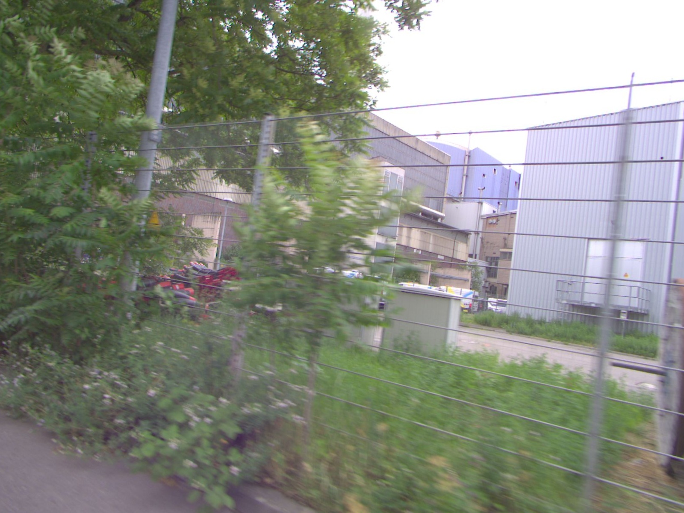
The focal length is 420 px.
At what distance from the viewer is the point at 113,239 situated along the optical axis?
4185 millimetres

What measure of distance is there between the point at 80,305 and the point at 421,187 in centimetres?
322

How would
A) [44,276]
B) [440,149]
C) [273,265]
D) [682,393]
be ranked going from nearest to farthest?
[440,149] → [273,265] → [682,393] → [44,276]

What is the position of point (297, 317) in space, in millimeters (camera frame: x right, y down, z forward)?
(-335, 439, 3133)

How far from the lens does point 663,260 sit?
71.9 feet

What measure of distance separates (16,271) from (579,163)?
493cm

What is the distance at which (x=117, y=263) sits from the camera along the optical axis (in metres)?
4.10

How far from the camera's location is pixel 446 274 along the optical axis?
7422 cm

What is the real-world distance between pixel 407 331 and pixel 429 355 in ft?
1.70

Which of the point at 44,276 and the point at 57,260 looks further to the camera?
the point at 44,276

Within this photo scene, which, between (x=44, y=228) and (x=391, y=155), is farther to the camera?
(x=44, y=228)

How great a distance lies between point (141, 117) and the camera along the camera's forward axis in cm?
412

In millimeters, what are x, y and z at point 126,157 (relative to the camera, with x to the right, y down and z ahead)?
(-2182, -956, 4219)

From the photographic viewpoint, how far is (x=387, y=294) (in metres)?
2.49

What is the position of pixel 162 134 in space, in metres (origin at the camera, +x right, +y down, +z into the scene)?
(-1.92, -1.26, 4.48)

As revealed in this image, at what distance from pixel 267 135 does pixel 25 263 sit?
293 centimetres

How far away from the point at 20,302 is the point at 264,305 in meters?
2.82

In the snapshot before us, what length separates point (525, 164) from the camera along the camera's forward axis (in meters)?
2.54

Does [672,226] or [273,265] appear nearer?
[273,265]

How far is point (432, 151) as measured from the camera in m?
2.72

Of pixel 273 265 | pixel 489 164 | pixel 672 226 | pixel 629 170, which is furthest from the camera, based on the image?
pixel 672 226

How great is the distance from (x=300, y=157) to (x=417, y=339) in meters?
4.67

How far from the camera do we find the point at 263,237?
3095 millimetres
